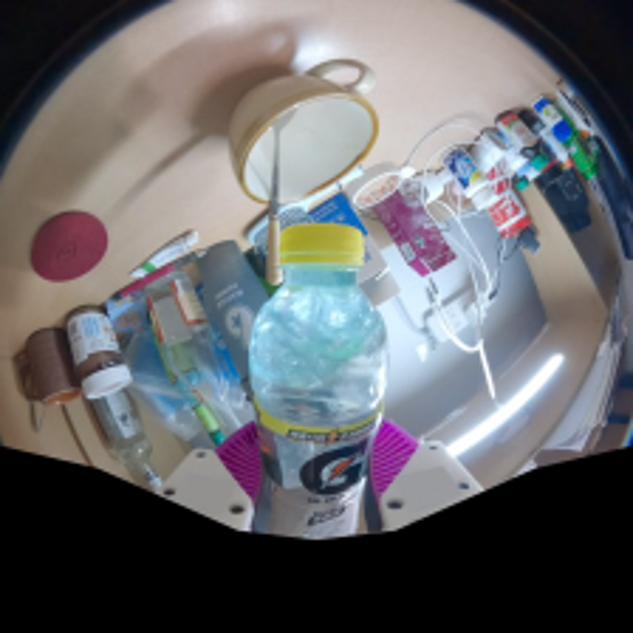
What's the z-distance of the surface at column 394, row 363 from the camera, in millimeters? 576 millimeters.
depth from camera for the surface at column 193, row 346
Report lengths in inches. 11.9 inches.
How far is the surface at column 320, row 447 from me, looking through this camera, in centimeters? 8.2 centimeters.
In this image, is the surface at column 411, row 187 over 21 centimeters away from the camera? Yes.
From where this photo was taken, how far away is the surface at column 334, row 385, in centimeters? 8.0 centimeters.
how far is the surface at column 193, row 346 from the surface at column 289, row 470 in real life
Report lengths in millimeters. 266 millimeters.
